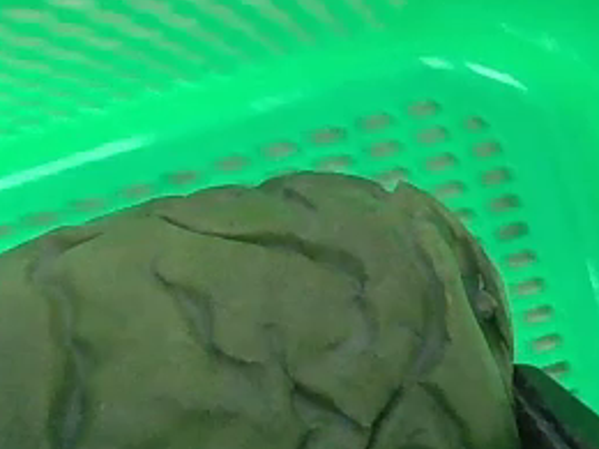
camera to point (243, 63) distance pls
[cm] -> ~19.7 cm
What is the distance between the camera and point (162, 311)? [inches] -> ~3.3 in
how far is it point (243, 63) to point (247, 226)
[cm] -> ~11.1 cm
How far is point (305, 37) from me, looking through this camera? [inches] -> ~7.5 in
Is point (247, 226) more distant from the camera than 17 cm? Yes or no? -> no
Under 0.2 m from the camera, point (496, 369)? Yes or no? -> yes
